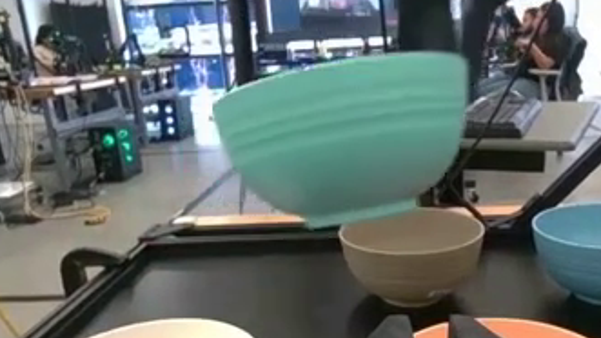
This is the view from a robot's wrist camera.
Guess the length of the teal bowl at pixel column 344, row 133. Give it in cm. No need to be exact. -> 13 cm.
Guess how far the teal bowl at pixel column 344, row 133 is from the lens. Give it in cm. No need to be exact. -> 29 cm.
